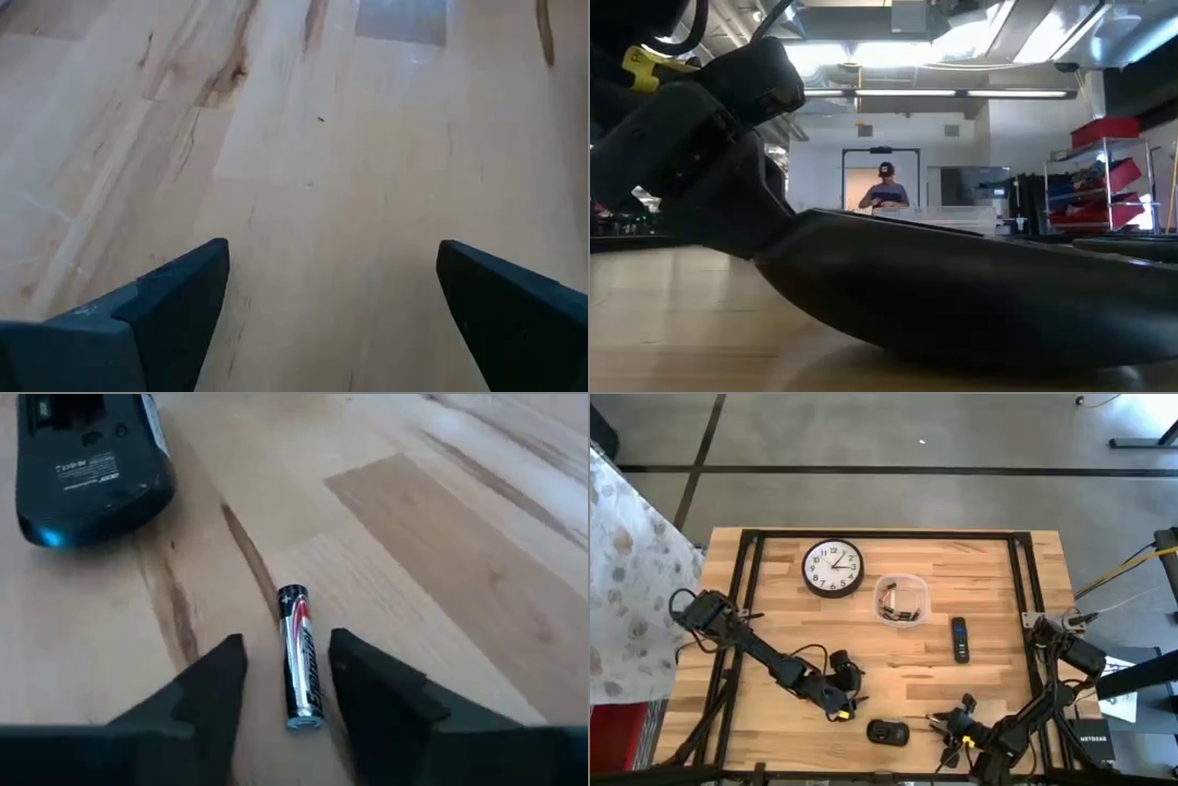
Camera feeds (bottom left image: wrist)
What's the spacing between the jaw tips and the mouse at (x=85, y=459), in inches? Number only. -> 4.2
